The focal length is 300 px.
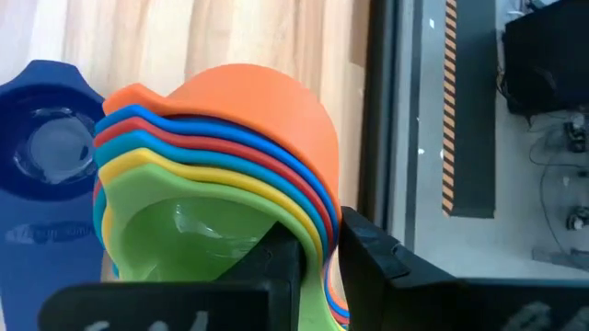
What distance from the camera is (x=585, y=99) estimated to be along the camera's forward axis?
65.00 inches

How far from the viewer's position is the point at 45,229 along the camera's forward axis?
0.391 ft

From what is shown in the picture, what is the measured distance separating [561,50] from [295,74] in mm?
2280

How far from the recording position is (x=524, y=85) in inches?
74.66

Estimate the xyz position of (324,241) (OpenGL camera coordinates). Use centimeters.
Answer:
(0.9, -2.2, -8.7)

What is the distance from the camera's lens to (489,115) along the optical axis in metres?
1.83

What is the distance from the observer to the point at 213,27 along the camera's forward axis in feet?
0.60

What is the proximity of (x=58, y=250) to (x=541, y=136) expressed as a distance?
9.093 feet

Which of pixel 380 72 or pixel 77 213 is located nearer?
pixel 77 213

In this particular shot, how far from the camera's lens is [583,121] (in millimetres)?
2118

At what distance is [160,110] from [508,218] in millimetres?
2294

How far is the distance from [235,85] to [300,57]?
129 mm

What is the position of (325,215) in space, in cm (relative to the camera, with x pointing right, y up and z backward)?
(0.9, -1.4, -8.7)

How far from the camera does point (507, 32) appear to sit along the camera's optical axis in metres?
2.00

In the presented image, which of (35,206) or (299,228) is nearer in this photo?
(299,228)

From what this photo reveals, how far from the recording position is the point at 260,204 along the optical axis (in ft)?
0.27

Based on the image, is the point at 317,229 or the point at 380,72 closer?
the point at 317,229
